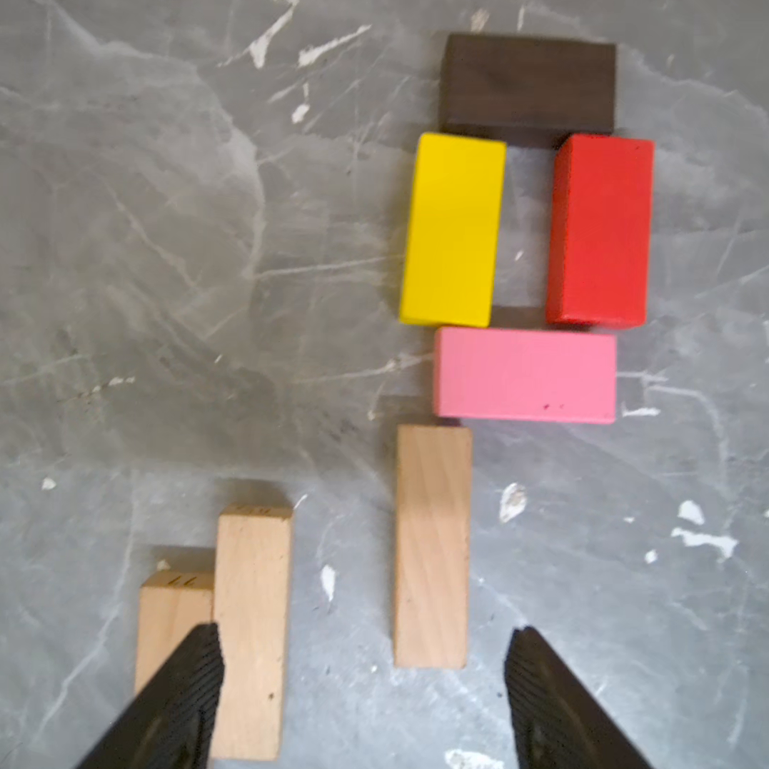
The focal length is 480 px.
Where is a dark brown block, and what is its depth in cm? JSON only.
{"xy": [525, 90], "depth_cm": 16.7}
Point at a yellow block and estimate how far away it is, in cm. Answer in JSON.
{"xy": [458, 173], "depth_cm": 16.5}
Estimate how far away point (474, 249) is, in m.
0.164
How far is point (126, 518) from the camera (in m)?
0.174
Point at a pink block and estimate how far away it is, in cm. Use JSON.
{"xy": [544, 375], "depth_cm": 16.3}
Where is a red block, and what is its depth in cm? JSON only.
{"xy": [601, 194], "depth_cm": 16.6}
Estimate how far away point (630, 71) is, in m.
0.182
